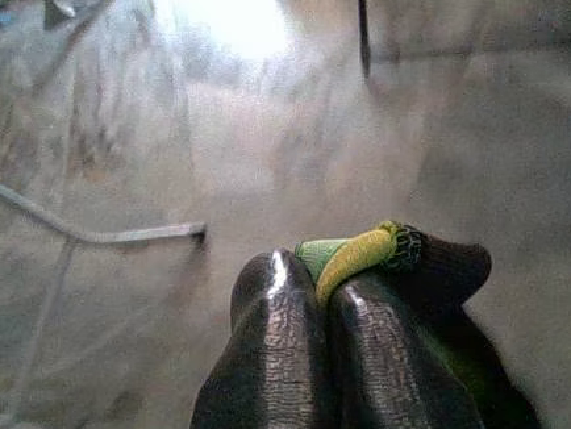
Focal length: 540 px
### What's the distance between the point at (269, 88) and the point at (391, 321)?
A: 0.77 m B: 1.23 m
B

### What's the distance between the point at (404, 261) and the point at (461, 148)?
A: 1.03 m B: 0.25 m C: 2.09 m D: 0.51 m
A

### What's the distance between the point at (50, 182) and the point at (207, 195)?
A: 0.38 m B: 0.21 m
A

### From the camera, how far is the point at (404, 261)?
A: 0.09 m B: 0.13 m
A

